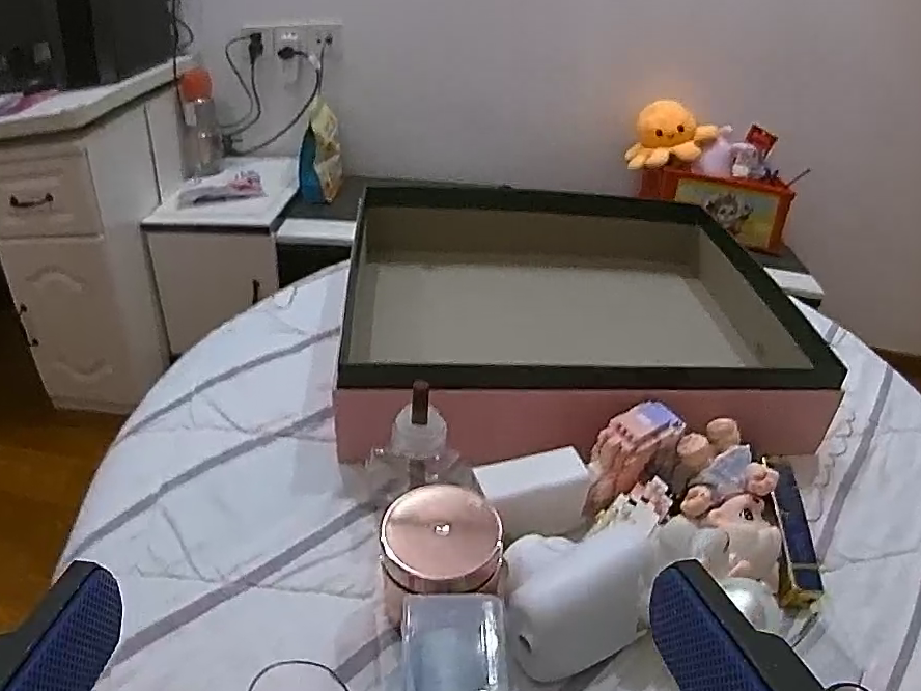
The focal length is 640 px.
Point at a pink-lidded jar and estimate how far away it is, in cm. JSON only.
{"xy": [443, 541], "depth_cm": 22.2}
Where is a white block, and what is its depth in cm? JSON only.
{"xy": [536, 486], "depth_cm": 26.2}
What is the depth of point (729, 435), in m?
0.271
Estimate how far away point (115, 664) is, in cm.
22.3
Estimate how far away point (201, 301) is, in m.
1.380
